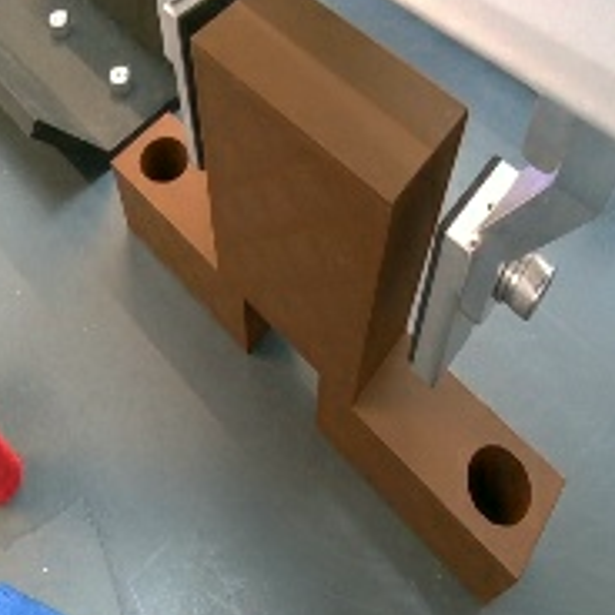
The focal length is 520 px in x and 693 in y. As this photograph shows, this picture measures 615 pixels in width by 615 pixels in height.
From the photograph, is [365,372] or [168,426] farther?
[168,426]

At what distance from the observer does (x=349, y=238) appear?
0.401 feet

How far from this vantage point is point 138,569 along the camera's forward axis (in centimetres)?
16.8

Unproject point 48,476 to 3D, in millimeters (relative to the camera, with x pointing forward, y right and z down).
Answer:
(179, -92, 45)

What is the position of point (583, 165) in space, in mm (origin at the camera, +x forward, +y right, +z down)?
(88, 45, -17)

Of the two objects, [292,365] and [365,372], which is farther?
[292,365]

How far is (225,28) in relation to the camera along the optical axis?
128mm

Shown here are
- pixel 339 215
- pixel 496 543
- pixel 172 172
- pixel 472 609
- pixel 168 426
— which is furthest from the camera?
pixel 172 172

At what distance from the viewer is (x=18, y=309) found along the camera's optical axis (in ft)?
0.681

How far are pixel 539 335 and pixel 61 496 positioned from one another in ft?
0.622

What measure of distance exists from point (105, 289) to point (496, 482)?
0.160 metres

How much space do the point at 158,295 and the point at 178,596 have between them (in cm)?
9.1

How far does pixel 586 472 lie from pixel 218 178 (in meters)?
0.153

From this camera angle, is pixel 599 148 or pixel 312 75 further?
pixel 312 75

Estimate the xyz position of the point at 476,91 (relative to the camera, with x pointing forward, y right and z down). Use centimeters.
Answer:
(27.9, 8.8, -8.4)

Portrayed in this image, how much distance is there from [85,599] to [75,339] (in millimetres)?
77

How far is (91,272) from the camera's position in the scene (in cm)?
21.7

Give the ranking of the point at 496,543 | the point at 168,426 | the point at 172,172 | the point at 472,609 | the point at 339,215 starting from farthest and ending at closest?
the point at 172,172 → the point at 168,426 → the point at 472,609 → the point at 496,543 → the point at 339,215

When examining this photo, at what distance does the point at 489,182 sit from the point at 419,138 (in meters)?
0.016

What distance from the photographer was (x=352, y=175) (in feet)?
0.362

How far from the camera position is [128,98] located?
0.255m

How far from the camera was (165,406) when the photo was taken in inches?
7.61

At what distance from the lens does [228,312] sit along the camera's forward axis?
19.6 cm
